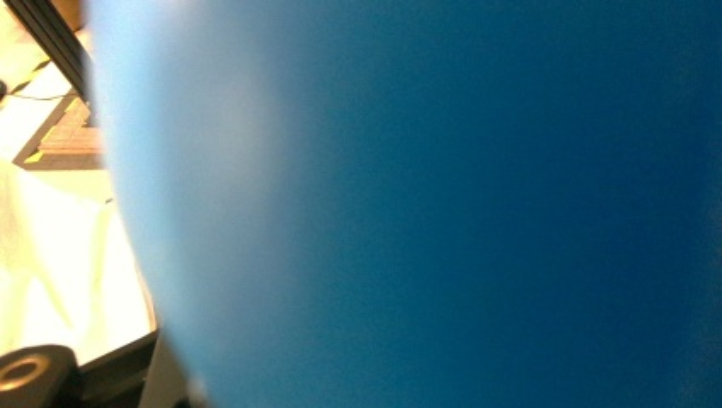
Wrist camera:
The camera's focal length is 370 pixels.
pixel (58, 121) distance from lens (metres) ... 1.38
pixel (109, 252) camera range (metres) ... 0.36
more distant of pixel (68, 140) / pixel (96, 272) ... pixel (68, 140)
viewer distance to pixel (45, 116) (metres) ... 1.40
